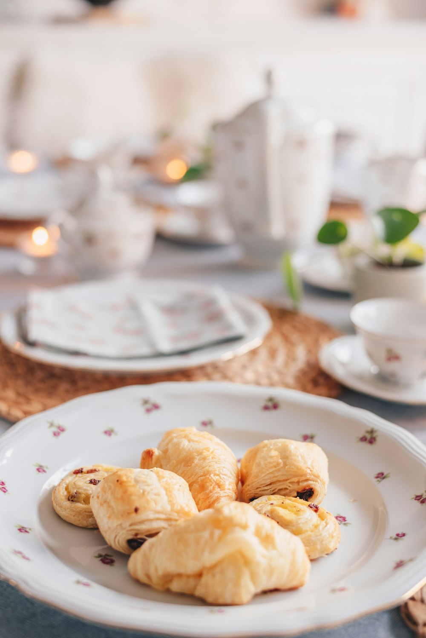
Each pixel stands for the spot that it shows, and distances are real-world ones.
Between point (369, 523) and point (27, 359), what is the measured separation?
20.5 inches

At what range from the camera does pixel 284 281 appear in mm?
1144

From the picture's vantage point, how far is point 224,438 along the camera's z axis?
2.26 feet

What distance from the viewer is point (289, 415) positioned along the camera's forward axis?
0.70 metres

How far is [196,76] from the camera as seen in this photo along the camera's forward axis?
311cm

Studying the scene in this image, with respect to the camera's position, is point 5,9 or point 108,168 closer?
point 108,168

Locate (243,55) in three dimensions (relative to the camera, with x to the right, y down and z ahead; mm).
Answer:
(189, -1612, 4004)

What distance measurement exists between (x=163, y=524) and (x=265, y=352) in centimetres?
47

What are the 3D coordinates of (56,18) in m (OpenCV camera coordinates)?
(-0.81, -1.57, 3.42)

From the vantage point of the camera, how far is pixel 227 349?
853 millimetres

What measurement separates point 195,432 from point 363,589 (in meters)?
0.21

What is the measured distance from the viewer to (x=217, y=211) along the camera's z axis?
1.38m

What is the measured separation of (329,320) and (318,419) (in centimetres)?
38

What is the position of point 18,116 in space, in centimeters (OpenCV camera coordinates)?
(-86, -89, 288)

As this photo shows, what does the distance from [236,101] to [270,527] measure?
295 centimetres

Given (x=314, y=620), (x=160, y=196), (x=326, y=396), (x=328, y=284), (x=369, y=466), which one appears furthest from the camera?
(x=160, y=196)

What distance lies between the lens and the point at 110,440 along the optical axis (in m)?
0.67

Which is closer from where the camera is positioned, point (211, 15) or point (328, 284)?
point (328, 284)

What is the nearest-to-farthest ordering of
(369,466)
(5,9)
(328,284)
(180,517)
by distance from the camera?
1. (180,517)
2. (369,466)
3. (328,284)
4. (5,9)

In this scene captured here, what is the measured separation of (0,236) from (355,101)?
349 centimetres

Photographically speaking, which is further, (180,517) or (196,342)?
(196,342)

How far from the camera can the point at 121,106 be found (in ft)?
10.1

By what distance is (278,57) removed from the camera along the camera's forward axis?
411cm
